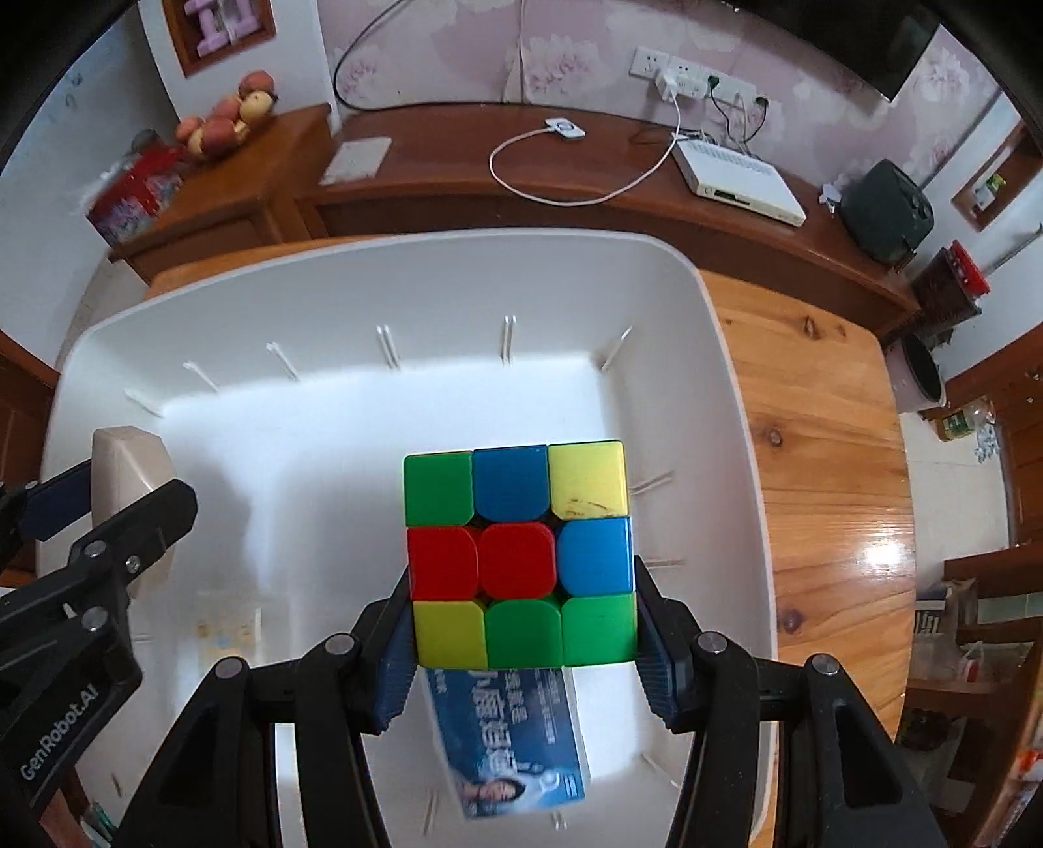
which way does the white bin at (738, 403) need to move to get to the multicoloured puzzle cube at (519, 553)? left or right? left
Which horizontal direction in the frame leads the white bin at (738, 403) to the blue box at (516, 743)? left
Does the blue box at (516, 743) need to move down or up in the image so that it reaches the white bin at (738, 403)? up
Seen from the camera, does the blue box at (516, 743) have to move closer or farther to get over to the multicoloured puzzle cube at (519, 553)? closer
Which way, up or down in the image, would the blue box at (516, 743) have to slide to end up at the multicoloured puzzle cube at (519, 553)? up
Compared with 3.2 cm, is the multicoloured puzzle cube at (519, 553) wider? yes
